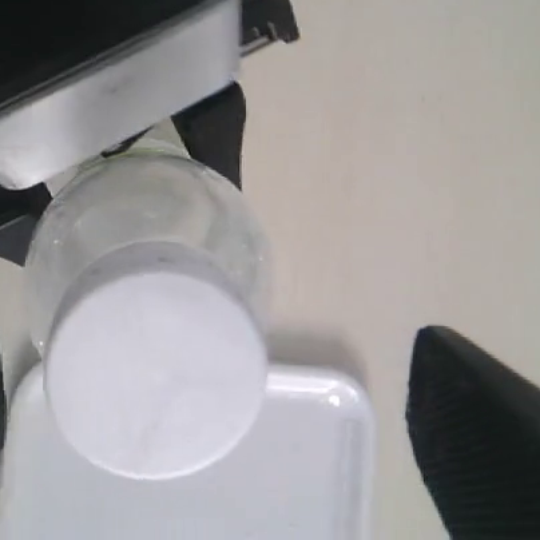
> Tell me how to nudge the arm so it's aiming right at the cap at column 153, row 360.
Left 1.0 centimetres / up 0.9 centimetres.
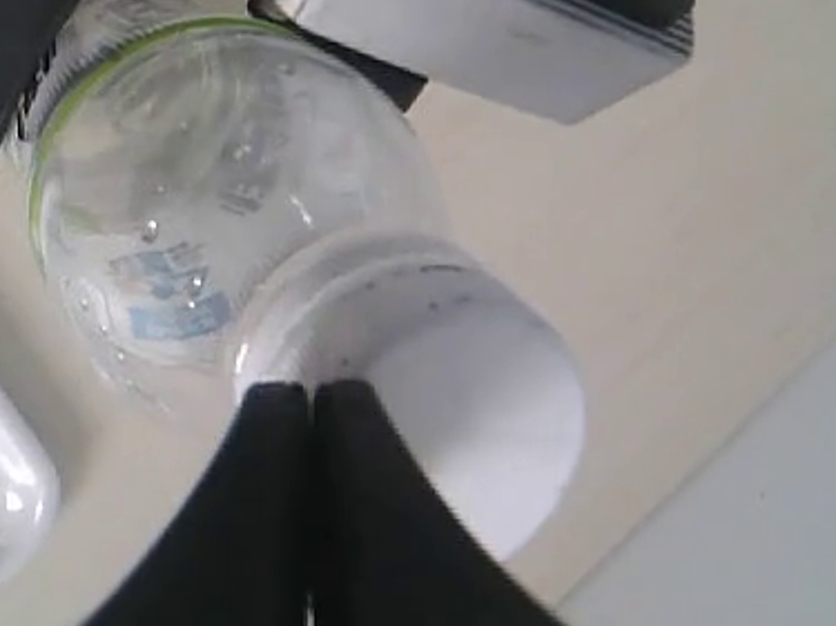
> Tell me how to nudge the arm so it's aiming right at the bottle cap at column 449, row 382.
Right 1.4 centimetres / up 1.1 centimetres.
